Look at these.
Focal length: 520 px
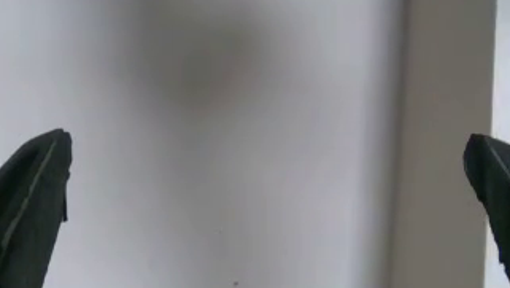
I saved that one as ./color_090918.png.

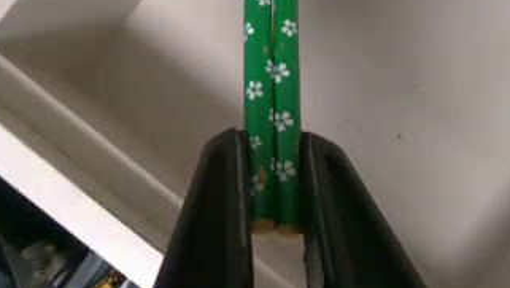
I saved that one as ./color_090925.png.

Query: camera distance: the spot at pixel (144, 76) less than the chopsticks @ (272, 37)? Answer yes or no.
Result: no
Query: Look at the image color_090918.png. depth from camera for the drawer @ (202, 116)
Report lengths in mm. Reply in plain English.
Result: Its depth is about 375 millimeters.
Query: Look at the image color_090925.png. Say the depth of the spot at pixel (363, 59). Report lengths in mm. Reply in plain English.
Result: About 397 millimeters from the camera.
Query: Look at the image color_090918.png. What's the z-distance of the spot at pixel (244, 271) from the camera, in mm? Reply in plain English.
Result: Somewhere near 360 millimeters.
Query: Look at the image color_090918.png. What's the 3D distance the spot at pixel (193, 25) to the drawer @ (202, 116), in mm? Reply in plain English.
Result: 70 millimeters
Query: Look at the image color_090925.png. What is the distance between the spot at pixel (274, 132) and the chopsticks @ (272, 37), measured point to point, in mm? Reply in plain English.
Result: ~28 millimeters
